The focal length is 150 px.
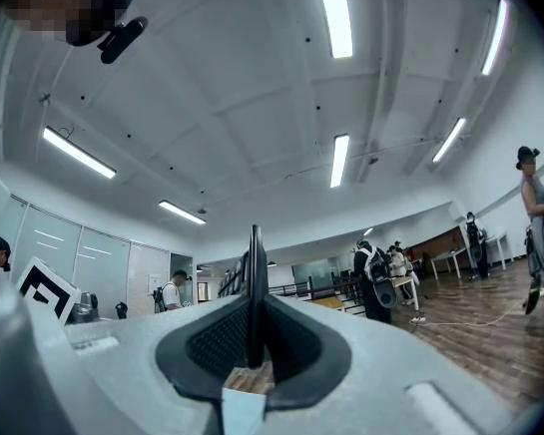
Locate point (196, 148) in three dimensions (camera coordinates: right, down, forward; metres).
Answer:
(-1.387, -1.303, 2.447)

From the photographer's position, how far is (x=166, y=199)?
10.846ft

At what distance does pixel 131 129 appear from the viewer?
167.8 centimetres

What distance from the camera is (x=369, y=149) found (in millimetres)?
2861

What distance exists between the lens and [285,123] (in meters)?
2.36

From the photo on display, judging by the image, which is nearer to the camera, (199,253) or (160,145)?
(160,145)

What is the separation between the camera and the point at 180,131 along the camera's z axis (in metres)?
2.06

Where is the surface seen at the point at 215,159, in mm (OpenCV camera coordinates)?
(-1129, -1185, 2787)

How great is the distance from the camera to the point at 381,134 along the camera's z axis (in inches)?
98.14

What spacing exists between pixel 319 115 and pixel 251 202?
282.8 centimetres

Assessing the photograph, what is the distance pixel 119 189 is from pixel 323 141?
14.700ft

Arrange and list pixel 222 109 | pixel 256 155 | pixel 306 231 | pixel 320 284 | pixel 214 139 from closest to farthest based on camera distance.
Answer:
pixel 222 109
pixel 214 139
pixel 256 155
pixel 306 231
pixel 320 284

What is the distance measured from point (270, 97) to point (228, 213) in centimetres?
341.4

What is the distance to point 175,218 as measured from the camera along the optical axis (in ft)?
12.69

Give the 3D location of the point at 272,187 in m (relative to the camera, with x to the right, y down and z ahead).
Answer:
(0.031, -0.794, 3.885)

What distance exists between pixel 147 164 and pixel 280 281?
7852mm

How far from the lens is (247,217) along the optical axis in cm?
439.2

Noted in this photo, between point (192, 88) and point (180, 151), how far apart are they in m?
1.21

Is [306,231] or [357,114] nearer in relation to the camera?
[357,114]

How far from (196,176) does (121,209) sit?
186.2 centimetres

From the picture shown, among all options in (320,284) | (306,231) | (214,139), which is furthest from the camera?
(320,284)

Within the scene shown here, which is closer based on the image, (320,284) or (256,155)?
(256,155)

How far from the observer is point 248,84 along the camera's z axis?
5.511 feet
